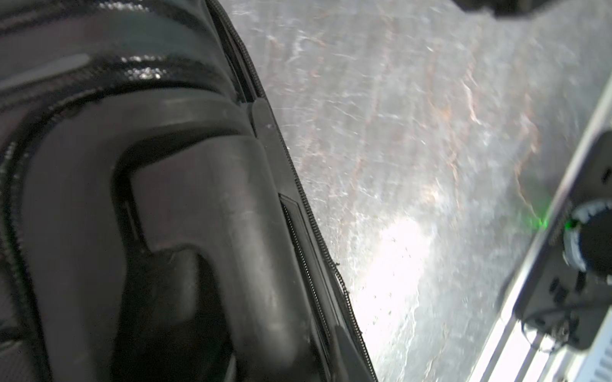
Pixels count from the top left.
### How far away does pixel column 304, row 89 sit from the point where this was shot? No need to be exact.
27 cm

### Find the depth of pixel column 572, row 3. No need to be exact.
28 cm

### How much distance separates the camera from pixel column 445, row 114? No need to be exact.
27 cm

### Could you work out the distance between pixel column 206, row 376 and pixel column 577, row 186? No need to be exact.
37 cm

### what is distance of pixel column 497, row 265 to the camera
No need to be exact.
28 cm

